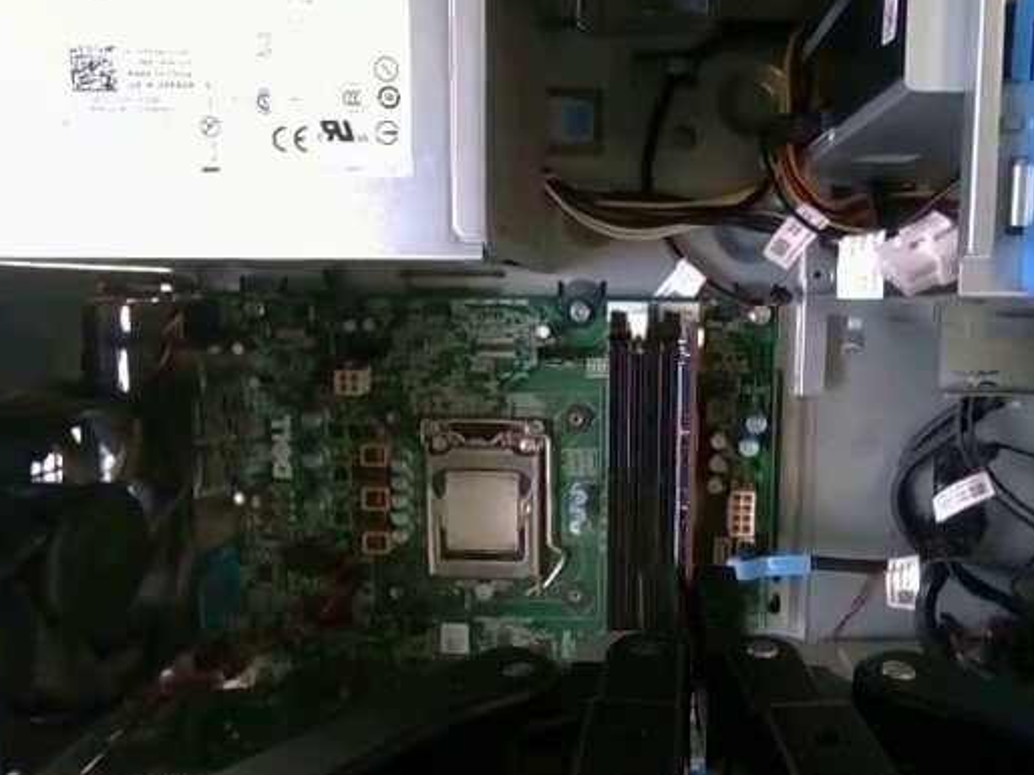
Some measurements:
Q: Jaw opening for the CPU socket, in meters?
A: 0.049
